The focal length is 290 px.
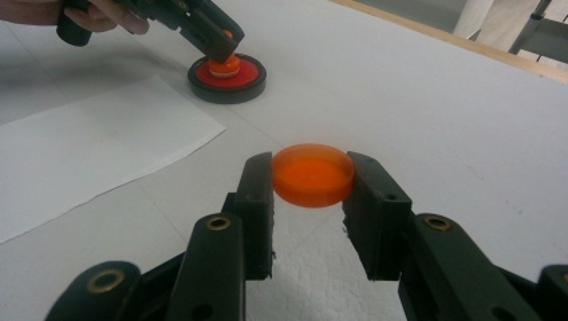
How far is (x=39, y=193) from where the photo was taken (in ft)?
0.562

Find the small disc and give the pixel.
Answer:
[312,175]

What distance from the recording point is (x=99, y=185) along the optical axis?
17.8 centimetres

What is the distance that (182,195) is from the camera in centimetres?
17.6

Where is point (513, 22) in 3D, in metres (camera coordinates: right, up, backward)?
(1.760, 1.057, -2.211)

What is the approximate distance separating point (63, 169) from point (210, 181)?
0.310 ft

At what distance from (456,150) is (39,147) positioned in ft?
0.980

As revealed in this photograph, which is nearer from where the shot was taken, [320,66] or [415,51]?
[320,66]

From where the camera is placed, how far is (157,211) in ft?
0.548

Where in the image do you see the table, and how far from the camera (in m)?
[434, 100], 0.268 m

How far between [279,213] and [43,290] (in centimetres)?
11.9

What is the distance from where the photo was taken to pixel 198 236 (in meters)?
0.064

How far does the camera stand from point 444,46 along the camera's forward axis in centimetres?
35.7

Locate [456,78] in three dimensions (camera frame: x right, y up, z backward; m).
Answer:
(0.179, 0.085, -0.301)

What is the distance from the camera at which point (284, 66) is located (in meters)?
0.297

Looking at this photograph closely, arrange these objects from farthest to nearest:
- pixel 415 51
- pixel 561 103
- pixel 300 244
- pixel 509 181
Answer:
pixel 415 51
pixel 561 103
pixel 509 181
pixel 300 244

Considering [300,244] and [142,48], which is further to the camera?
[142,48]

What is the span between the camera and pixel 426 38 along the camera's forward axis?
37.2 centimetres

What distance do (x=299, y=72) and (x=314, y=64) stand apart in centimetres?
2.5
